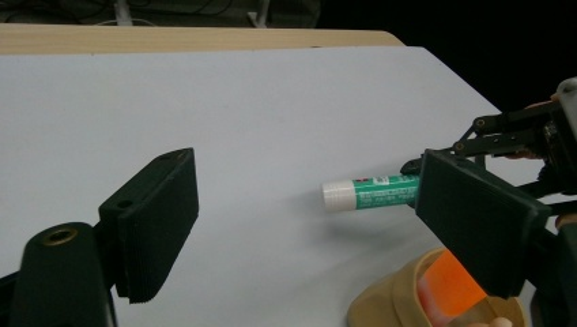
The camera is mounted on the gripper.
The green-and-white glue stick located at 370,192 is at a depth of 0.24 meters.
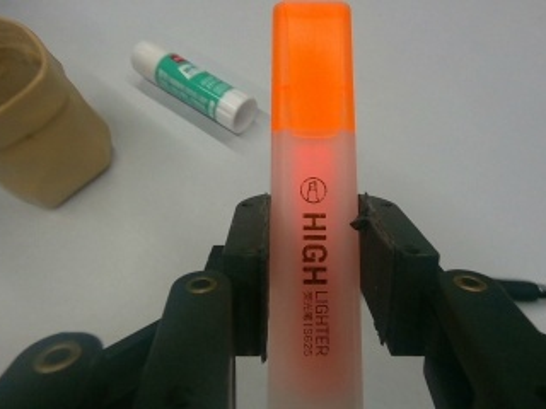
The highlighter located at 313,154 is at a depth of 0.09 meters.
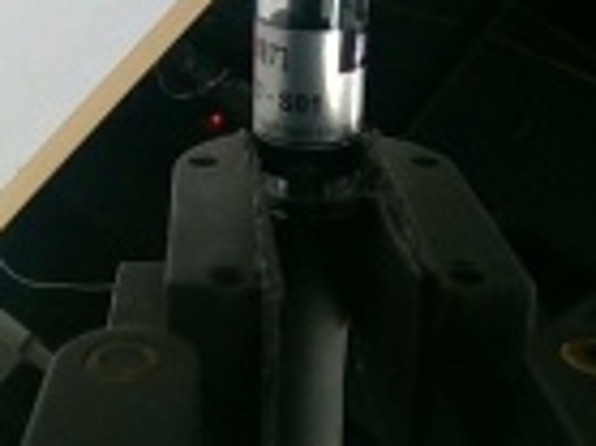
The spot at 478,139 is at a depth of 1.66 meters.
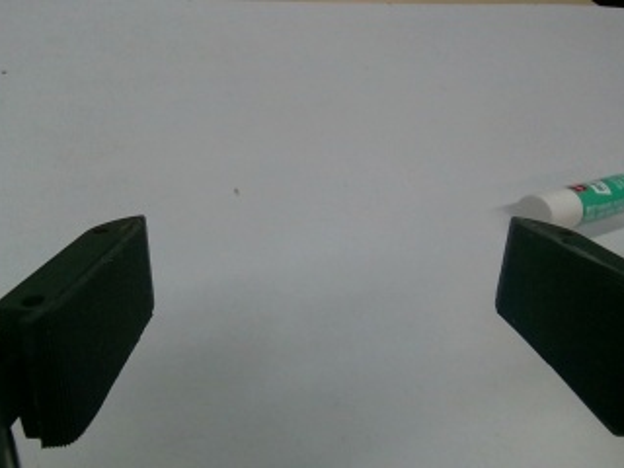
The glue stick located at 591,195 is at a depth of 0.25 meters.
